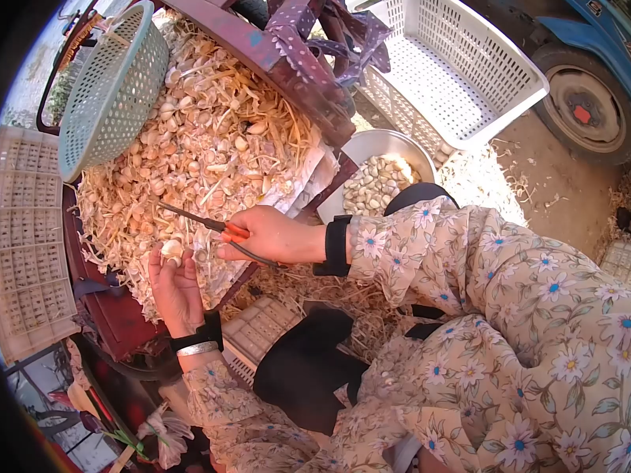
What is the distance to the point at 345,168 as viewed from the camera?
363 mm

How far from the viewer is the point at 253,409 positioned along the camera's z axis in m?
0.259

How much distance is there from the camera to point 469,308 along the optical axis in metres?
0.214

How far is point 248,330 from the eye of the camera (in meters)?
0.603

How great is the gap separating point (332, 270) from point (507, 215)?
2.221ft

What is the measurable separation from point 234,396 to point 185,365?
0.265ft

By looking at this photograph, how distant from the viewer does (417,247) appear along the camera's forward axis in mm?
211

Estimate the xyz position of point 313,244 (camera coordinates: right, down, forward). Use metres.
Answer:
(-0.002, 0.008, 0.255)

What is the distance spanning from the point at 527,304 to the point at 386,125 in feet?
2.396

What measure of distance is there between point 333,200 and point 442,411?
602 mm

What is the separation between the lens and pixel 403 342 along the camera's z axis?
313mm

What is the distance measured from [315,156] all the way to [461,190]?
1.699ft

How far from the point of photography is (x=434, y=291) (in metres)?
0.220

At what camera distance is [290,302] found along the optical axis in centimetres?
76.9

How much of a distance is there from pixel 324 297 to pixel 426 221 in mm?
575

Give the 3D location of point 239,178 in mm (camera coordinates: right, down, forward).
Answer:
(-128, -97, 384)

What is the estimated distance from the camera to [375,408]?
199 mm

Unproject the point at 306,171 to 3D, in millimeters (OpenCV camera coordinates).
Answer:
(-14, -91, 333)
